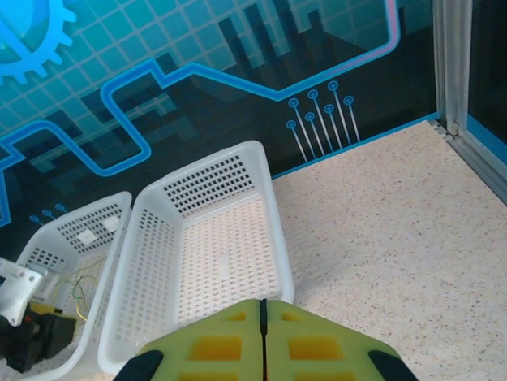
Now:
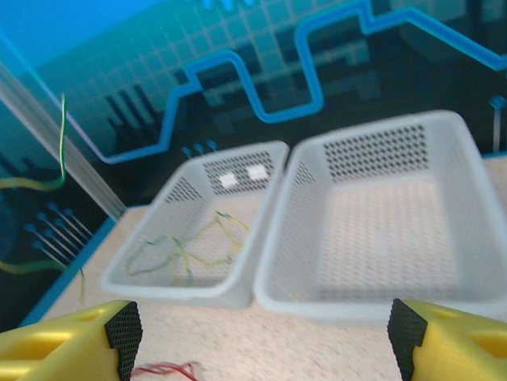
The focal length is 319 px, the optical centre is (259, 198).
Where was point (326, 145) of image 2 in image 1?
[165, 188]
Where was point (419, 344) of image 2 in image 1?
on the gripper
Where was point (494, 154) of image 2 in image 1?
[306, 164]
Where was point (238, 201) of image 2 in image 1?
[103, 255]
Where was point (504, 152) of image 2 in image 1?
[311, 161]
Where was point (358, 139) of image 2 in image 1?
[190, 176]
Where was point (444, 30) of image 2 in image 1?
[226, 77]
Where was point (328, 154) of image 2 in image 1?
[170, 195]
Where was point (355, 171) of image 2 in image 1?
[198, 203]
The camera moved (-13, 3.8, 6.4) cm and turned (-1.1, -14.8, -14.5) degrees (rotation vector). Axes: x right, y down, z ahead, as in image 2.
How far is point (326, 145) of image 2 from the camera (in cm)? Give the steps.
In image 1: (165, 188)
Lens distortion: small
Corrected for the turn = (165, 188) rotated by (1.1, 14.8, 14.5) degrees = (255, 170)
Shift in x = 255 − 326 = -71 px
Pixels from centre = 255 − 259 = -4 px
Depth = (focal length × move right − pixels from centre × move ahead) / shift = (319 × (-13) − (-4) × 6.4) / (-71) = (-4147 − (-25.6)) / (-71) = -4121.4 / (-71) = 58.0 cm
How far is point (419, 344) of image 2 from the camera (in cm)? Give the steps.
In image 1: it moves with the camera, so can't triangulate
Depth by eye ≈ 7.7 cm
